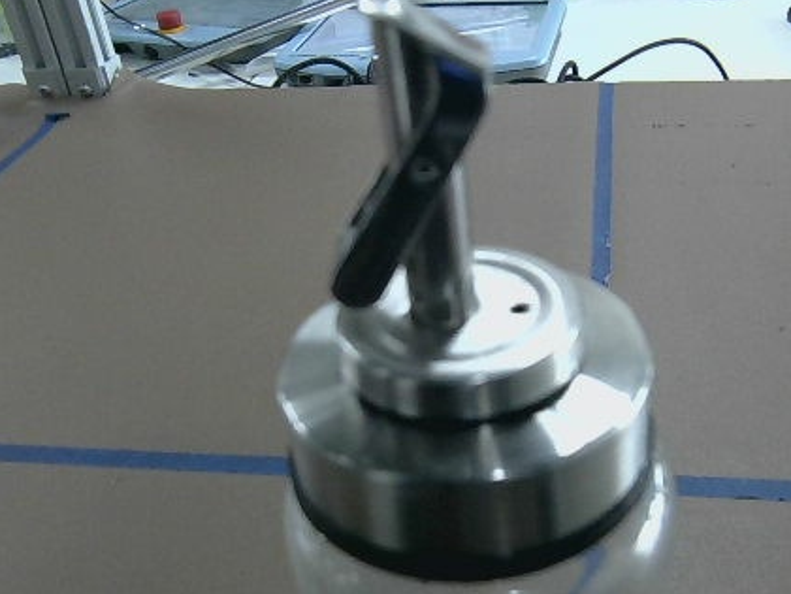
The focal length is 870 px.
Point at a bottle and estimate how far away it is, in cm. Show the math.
Location: (479, 502)
Edge pixels: (287, 416), (650, 416)
Size in pixels = 650 - 287 = 363 px
Real size ~ 4.7 cm
Depth = focal length * real size / size in pixels = 870 * 4.7 / 363 = 11.3 cm
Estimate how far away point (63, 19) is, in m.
0.62
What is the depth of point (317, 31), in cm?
99.6
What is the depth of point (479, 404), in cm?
10.4
